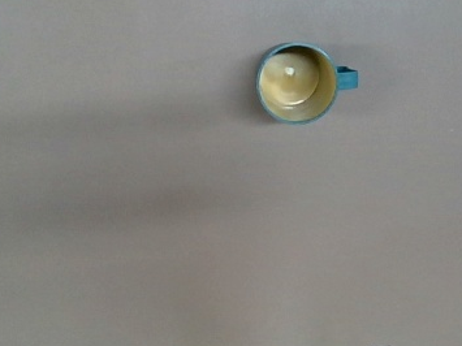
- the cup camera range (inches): 23
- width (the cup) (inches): 4
